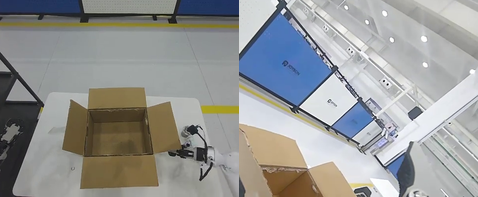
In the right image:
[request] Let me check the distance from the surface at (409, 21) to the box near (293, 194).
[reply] 6.86 m.
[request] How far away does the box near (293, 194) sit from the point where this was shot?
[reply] 0.57 m.
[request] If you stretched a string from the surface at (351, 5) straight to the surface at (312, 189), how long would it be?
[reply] 7.92 m.
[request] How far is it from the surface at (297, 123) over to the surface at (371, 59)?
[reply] 5.01 m.
